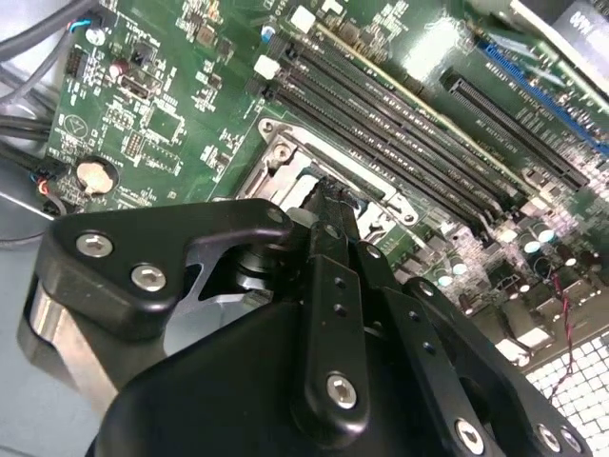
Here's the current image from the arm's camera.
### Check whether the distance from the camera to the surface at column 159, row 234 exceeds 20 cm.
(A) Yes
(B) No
(B)

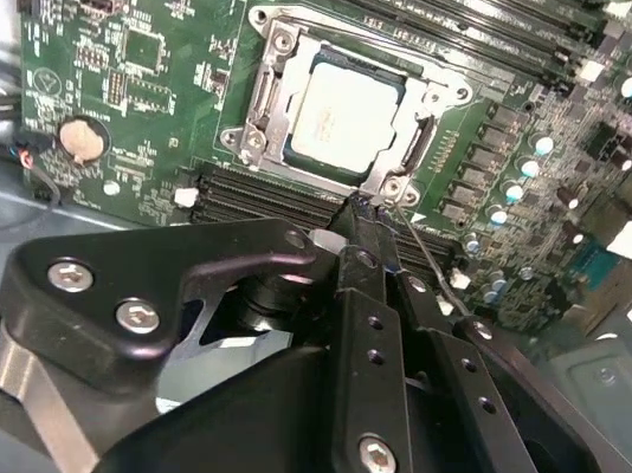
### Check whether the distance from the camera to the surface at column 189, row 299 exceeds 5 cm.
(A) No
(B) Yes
(B)

